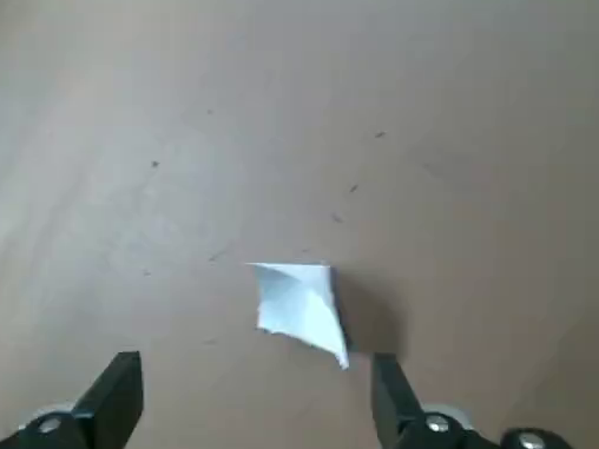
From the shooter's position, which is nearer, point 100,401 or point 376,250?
point 100,401

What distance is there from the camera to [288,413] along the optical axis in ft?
0.91

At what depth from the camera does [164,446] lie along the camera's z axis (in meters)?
0.31

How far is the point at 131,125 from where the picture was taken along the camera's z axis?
1.109ft

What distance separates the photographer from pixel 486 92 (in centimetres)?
24.8

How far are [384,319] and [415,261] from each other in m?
0.04

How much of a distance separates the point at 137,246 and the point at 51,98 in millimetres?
161

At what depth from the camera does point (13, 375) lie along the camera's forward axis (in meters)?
0.36

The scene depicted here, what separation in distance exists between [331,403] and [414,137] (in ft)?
0.52

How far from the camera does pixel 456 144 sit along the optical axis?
0.825 feet

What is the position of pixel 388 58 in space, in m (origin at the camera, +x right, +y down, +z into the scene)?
(0.053, -0.099, 0.269)

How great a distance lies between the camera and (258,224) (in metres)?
0.29

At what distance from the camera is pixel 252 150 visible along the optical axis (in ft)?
0.98

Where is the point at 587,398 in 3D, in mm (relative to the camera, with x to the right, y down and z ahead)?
(135, 82, 222)

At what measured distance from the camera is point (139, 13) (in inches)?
13.54

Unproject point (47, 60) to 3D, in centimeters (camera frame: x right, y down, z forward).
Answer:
(-21.8, -14.2, 37.9)

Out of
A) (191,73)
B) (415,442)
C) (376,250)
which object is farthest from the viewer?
(191,73)

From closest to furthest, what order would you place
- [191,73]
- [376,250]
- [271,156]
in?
1. [376,250]
2. [271,156]
3. [191,73]

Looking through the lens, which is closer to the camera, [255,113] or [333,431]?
[333,431]

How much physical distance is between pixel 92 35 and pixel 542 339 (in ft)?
1.25

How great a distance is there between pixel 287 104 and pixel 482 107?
0.12 m

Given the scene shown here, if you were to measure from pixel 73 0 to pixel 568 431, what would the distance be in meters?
0.46

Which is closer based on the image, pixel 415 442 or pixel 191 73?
pixel 415 442
